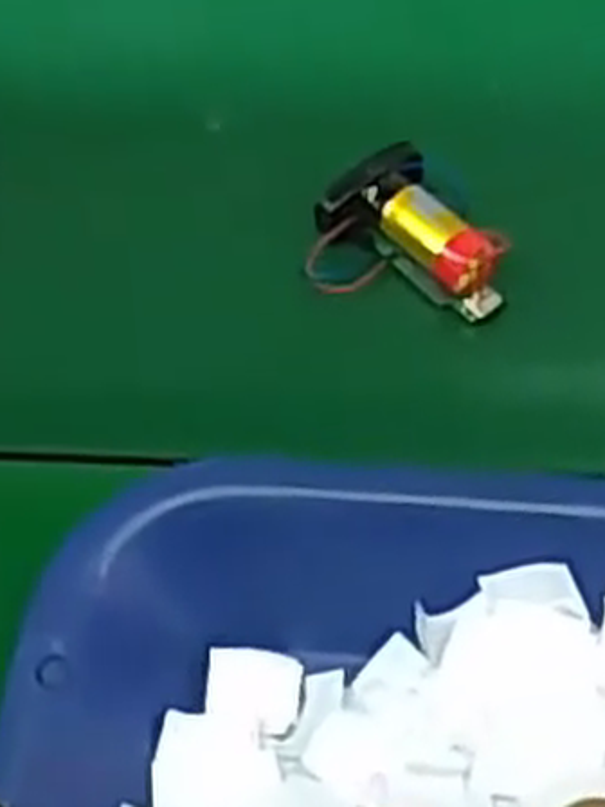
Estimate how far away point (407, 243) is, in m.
0.36
